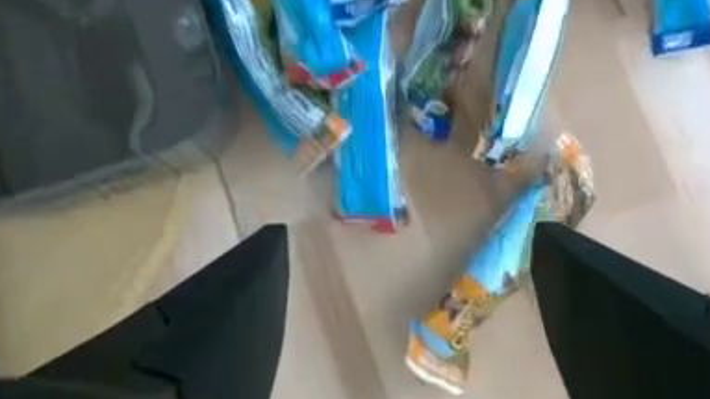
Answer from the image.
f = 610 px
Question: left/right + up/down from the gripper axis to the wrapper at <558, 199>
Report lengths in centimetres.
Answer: right by 8.0 centimetres / down by 6.6 centimetres

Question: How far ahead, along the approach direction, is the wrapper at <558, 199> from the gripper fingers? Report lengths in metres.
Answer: approximately 0.165 metres

